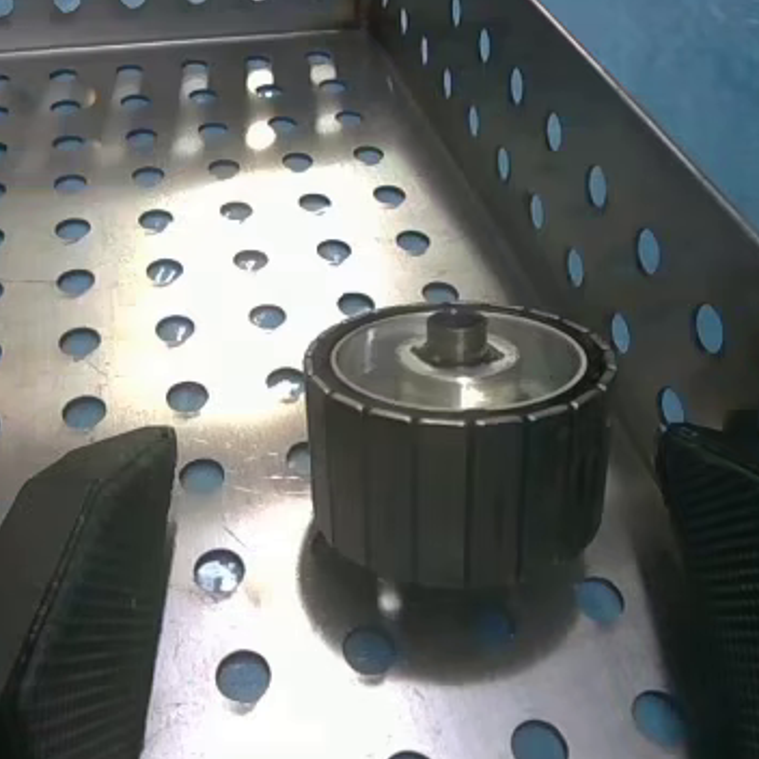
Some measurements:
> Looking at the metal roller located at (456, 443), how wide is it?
That'd be about 35 millimeters.
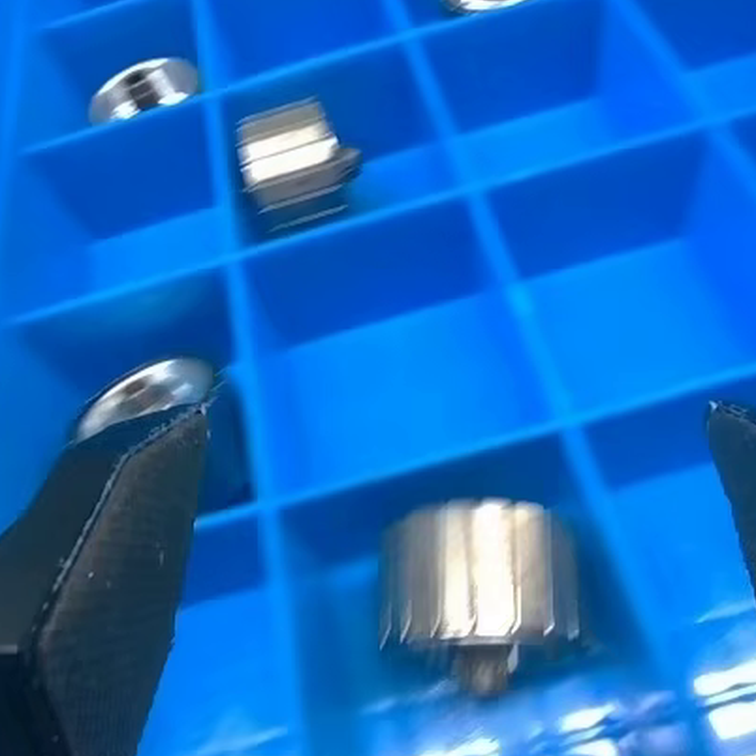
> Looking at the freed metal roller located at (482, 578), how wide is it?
That'd be about 32 millimeters.
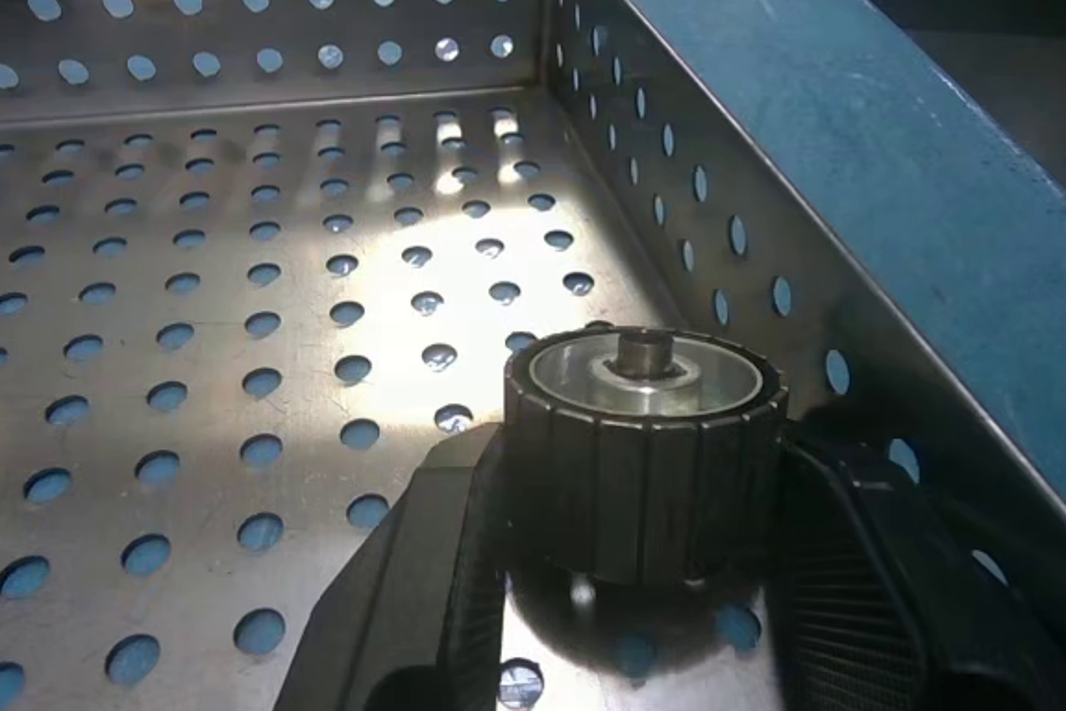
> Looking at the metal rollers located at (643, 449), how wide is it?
That'd be about 37 millimeters.
